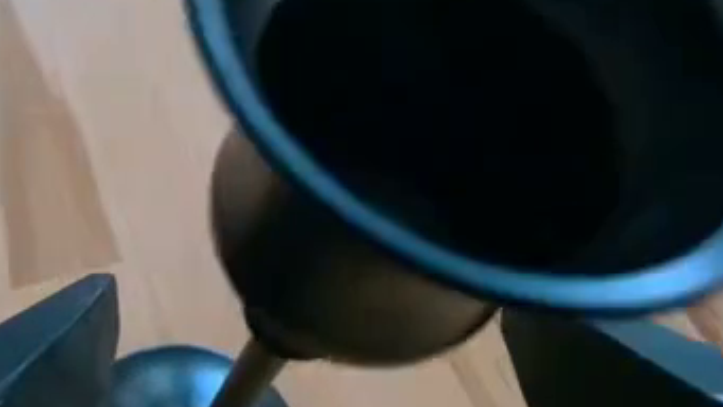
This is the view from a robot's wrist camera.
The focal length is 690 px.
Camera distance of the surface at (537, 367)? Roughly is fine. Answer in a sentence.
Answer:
The camera is separated from the surface at (537, 367) by 10 centimetres.
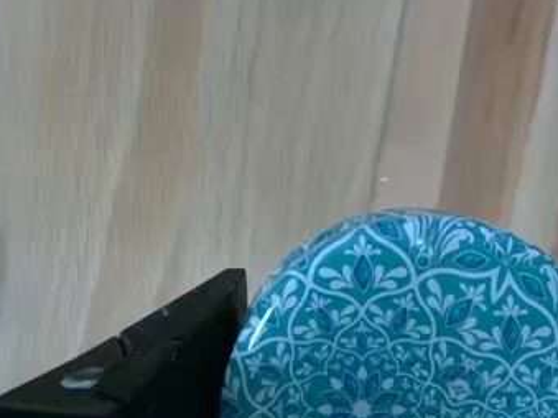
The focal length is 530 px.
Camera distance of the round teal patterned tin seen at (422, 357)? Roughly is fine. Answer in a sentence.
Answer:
The camera is separated from the round teal patterned tin seen at (422, 357) by 7 centimetres.
